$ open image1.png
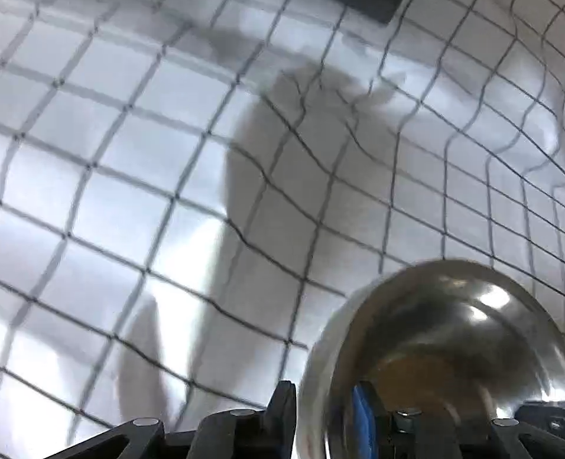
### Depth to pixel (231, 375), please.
About 20.8 centimeters

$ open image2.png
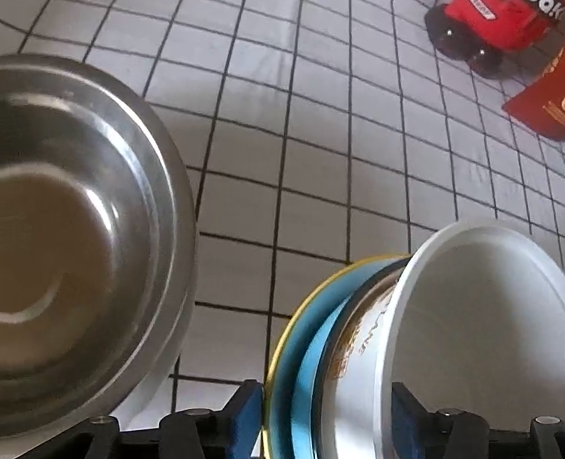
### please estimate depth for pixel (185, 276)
About 17.5 centimeters

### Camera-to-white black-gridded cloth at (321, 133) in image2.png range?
About 30.2 centimeters

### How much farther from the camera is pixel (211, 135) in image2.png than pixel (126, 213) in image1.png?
5.8 centimeters

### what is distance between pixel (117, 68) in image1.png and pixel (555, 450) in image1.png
About 25.9 centimeters

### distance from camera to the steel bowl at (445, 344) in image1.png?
About 19.0 centimeters

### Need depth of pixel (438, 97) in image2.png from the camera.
About 37.0 centimeters

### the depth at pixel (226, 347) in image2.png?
About 22.7 centimeters

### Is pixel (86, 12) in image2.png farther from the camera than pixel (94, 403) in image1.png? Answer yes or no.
Yes

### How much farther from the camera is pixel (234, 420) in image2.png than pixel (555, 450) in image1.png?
3.2 centimeters

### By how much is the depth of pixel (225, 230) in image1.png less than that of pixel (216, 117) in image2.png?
5.9 centimeters

